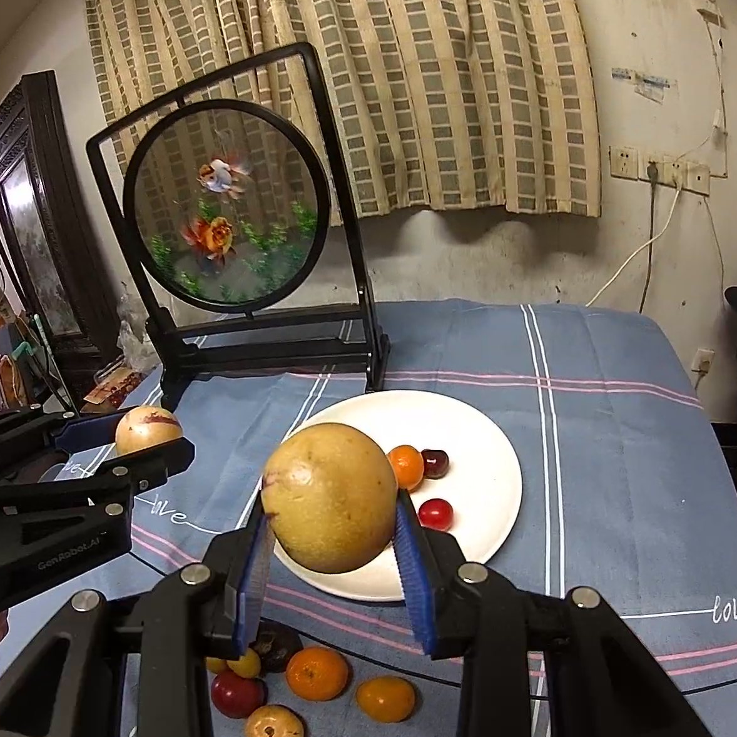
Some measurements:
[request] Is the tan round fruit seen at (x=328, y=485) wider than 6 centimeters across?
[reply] no
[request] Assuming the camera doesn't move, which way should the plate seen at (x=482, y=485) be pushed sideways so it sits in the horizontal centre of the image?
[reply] left
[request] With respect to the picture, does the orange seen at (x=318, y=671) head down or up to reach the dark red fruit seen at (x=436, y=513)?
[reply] up
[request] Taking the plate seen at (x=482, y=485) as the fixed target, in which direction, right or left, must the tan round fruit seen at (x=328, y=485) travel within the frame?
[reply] right
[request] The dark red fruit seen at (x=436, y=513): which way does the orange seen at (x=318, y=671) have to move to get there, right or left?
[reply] right
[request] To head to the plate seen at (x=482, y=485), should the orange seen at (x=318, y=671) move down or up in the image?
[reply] up
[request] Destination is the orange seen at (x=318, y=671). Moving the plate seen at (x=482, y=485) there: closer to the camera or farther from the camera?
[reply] closer
